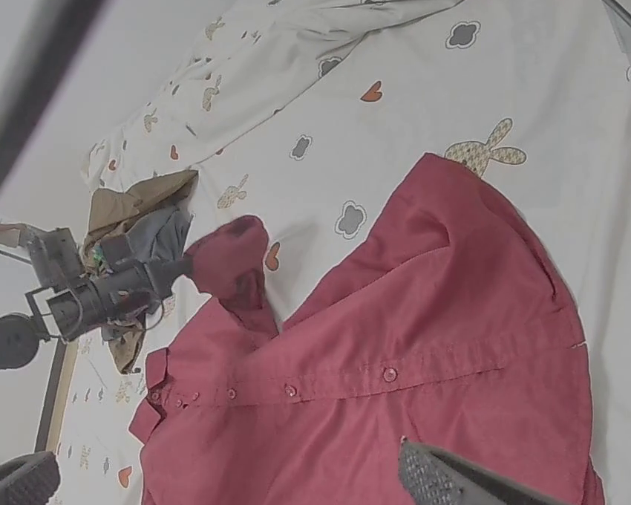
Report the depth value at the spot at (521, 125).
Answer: 34 cm.
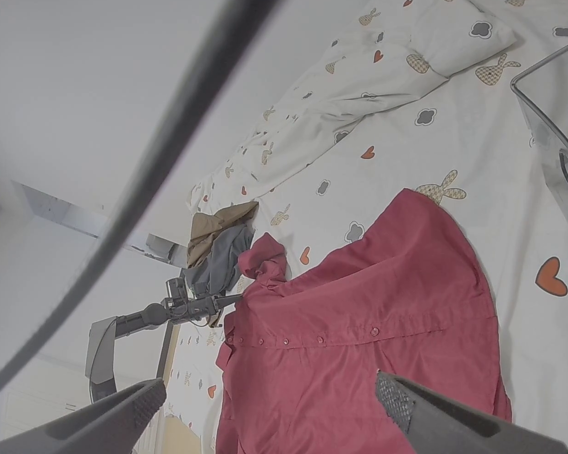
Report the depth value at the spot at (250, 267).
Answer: 58 cm.
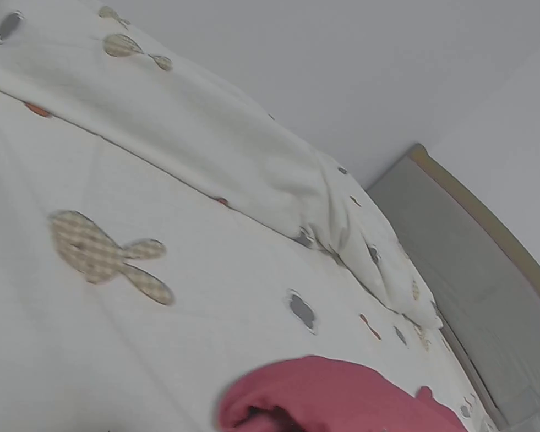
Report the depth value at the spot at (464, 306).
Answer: 87 cm.
